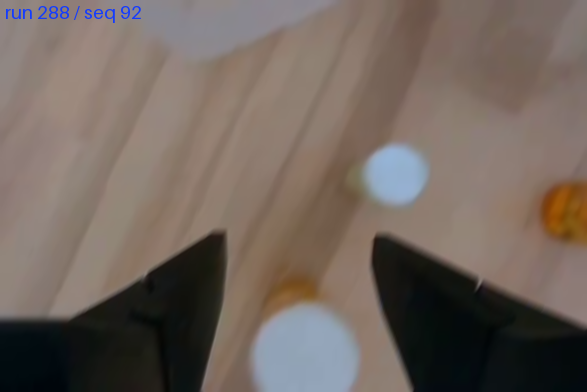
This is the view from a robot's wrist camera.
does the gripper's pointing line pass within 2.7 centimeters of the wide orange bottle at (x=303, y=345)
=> No.
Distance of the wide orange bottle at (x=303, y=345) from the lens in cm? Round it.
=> Around 15 centimeters.
